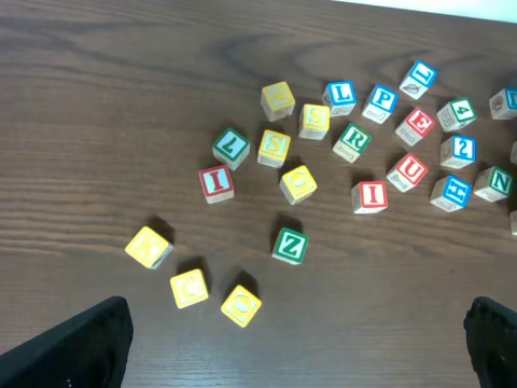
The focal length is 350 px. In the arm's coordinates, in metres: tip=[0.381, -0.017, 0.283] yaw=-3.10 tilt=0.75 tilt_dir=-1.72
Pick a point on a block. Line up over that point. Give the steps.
Block: pixel (241, 305)
Spot straight below the gripper: (247, 301)
Offset right in the picture ≈ -0.004 m
Offset up in the picture ≈ -0.004 m
Picture right, in the arm's axes = (cos(yaw), sin(yaw)) = (cos(-3.10), sin(-3.10)) = (-0.999, -0.042)
Picture up, in the arm's axes = (-sin(yaw), cos(yaw)) = (0.042, -0.999)
Move = offset right × picture right + offset up × picture up = -0.004 × (-0.999, -0.042) + (-0.004) × (0.042, -0.999) = (0.004, 0.004) m
New position = tip + move = (0.381, -0.017) + (0.004, 0.004) = (0.385, -0.013) m
Length of the move = √(0.004² + 0.004²) = 0.006 m
Lined up to begin with (within 0.02 m)? 0.006 < 0.02, so yes
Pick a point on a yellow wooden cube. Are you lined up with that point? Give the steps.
Yellow wooden cube: pixel (189, 286)
Spot straight below the gripper: (247, 301)
Offset right in the picture ≈ -0.055 m
Offset up in the picture ≈ 0.013 m
Picture right, in the arm's axes = (cos(yaw), sin(yaw)) = (cos(-3.10), sin(-3.10)) = (-0.999, -0.042)
Picture up, in the arm's axes = (-sin(yaw), cos(yaw)) = (0.042, -0.999)
Move = offset right × picture right + offset up × picture up = -0.055 × (-0.999, -0.042) + 0.013 × (0.042, -0.999) = (0.055, -0.011) m
New position = tip + move = (0.381, -0.017) + (0.055, -0.011) = (0.436, -0.028) m
Length of the move = √(0.055² + (-0.011)²) = 0.056 m
Lined up (within 0.02 m)? 0.056 ≥ 0.02, so no
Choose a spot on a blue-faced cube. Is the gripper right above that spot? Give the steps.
Blue-faced cube: pixel (339, 98)
Spot straight below the gripper: (247, 301)
Offset right in the picture ≈ 0.097 m
Offset up in the picture ≈ 0.229 m
Picture right, in the arm's axes = (cos(yaw), sin(yaw)) = (cos(-3.10), sin(-3.10)) = (-0.999, -0.042)
Picture up, in the arm's axes = (-sin(yaw), cos(yaw)) = (0.042, -0.999)
Move = offset right × picture right + offset up × picture up = 0.097 × (-0.999, -0.042) + 0.229 × (0.042, -0.999) = (-0.087, -0.233) m
New position = tip + move = (0.381, -0.017) + (-0.087, -0.233) = (0.294, -0.250) m
Length of the move = √((-0.087)² + (-0.233)²) = 0.249 m
Lined up (within 0.02 m)? 0.249 ≥ 0.02, so no
